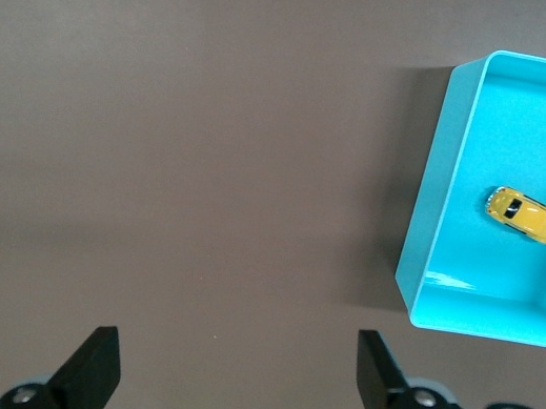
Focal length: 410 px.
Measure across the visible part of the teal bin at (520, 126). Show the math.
Actual size ≈ 32.4 cm
Edge pixels: (494, 338), (539, 58)
Size in the image = sqrt((539 - 494)^2 + (338 - 58)^2) = 284 px
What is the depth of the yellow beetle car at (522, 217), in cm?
52.7
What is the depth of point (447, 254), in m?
0.572
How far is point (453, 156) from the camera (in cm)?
44.4
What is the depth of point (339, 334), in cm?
60.5
